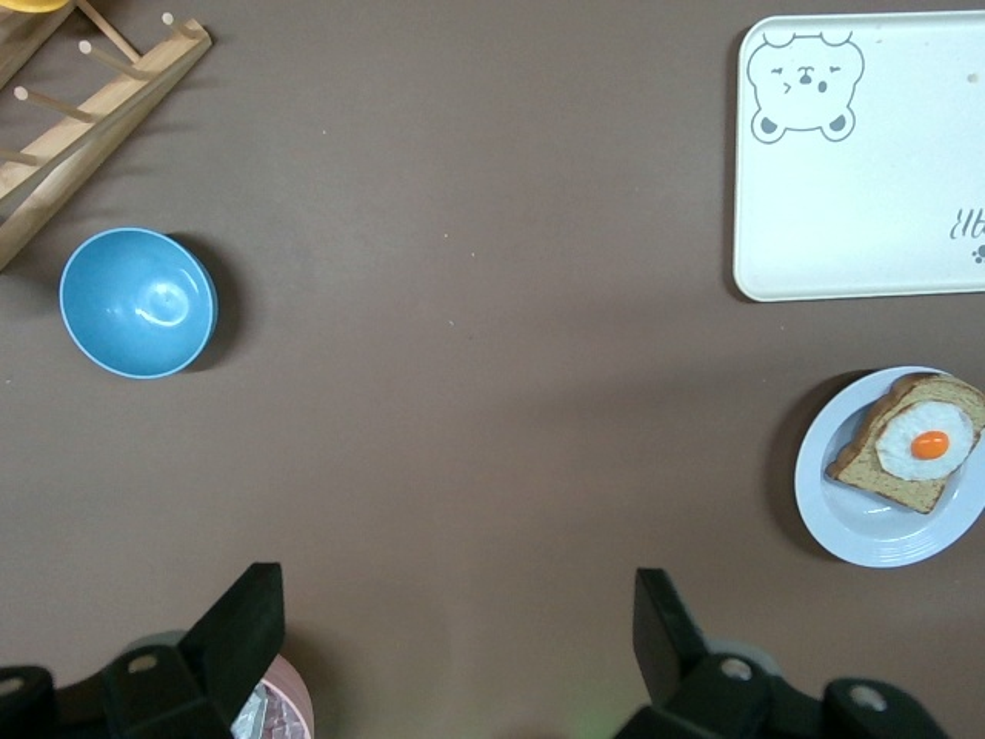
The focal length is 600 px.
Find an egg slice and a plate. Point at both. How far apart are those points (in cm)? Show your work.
Egg slice: pixel (928, 439), depth: about 59.2 cm
Plate: pixel (867, 530), depth: about 64.0 cm
Offset in the image plane: about 10.8 cm
Depth offset = 64.0 - 59.2 = 4.8 cm
Straight-line distance = sqrt(offset in the image plane^2 + depth offset^2) = sqrt(10.8^2 + 4.8^2) = 11.8 cm
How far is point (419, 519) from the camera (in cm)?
63.7
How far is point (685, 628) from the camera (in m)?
0.121
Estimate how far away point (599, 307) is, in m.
0.607
